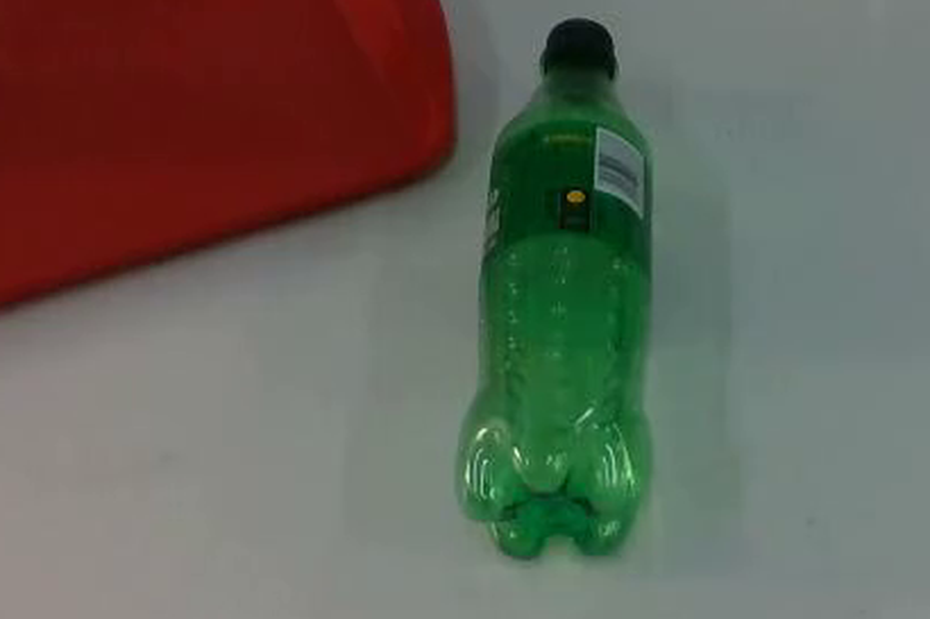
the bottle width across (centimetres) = 5.7
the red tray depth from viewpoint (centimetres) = 62.0
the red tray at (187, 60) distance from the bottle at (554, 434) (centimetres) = 30.7
